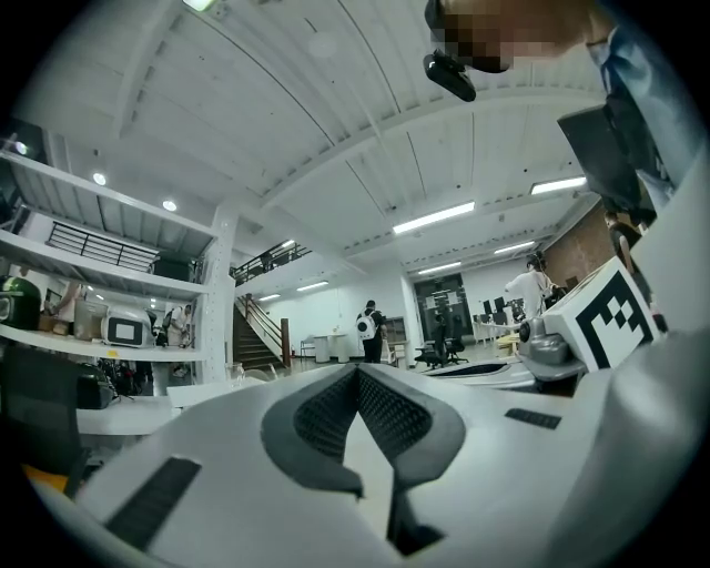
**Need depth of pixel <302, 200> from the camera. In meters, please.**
Pixel <302, 200> sits about 2.114 meters away.

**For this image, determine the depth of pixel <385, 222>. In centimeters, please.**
281.7 centimeters, roughly.

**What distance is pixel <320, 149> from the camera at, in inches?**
Looks like 56.4 inches.

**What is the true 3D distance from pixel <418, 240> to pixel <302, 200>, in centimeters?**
Estimated: 256.2 centimeters.

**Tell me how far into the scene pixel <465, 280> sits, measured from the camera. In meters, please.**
Depth: 4.895 meters.

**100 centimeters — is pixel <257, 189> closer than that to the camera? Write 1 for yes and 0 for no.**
0

